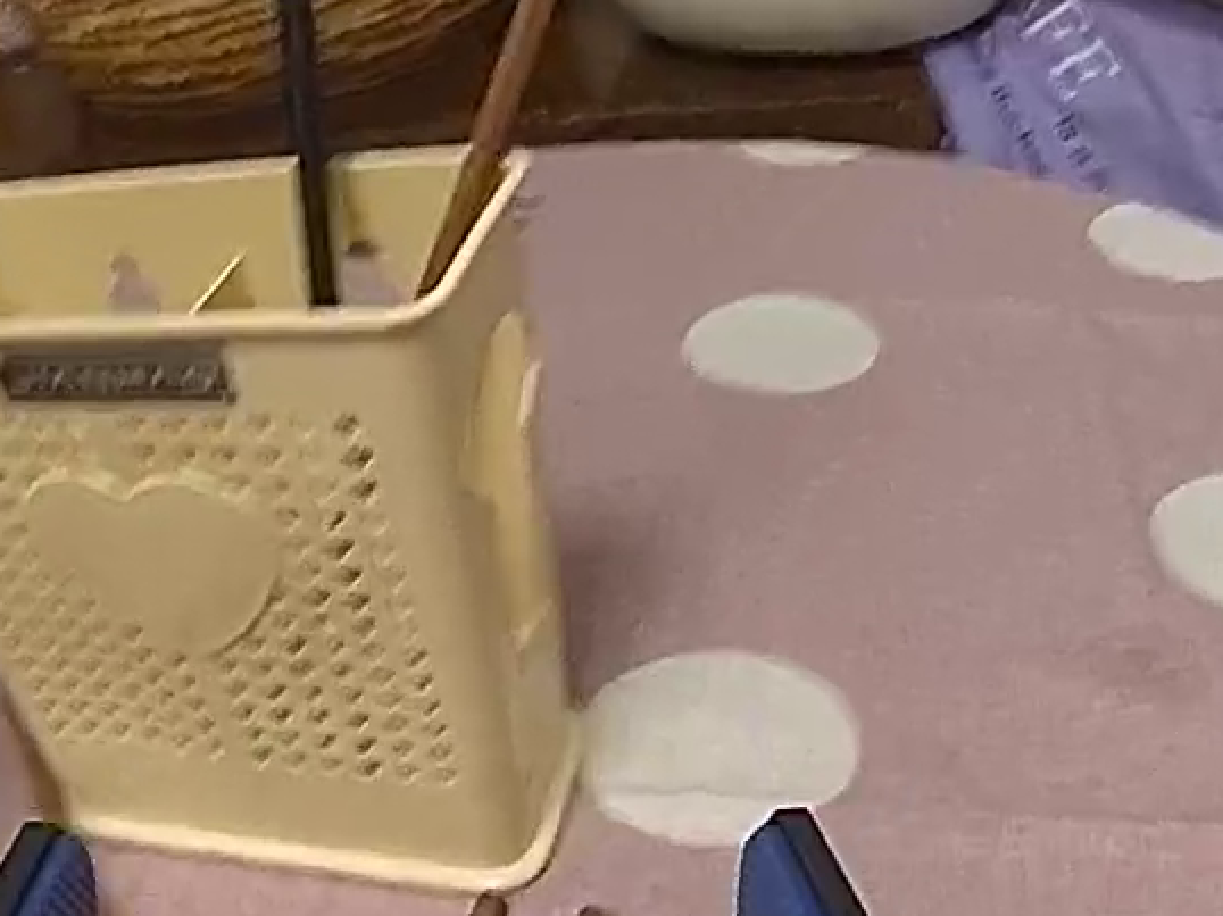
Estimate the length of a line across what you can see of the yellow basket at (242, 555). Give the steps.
True size ≈ 16.8 cm
Opposite edges: (158, 172), (224, 855)
Size in the image = sqrt((224 - 158)^2 + (855 - 172)^2) = 686 px
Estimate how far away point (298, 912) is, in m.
0.323
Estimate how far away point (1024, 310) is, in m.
0.487
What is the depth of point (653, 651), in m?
0.377
